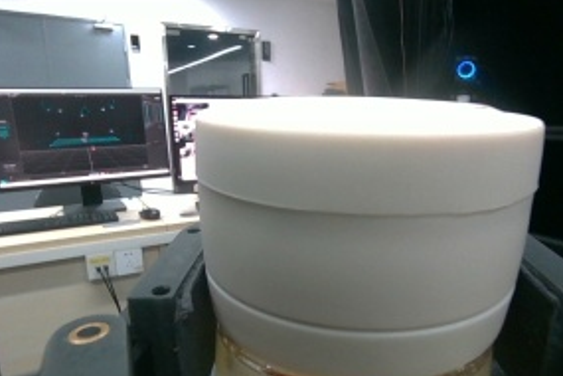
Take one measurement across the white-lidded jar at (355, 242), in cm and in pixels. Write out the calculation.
Actual size: about 5.2 cm
Edges: (204, 242), (524, 242)
Size in the image = 524 - 204 = 320 px
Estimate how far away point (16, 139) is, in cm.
151.3
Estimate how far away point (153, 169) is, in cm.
178.5
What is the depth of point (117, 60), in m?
3.10
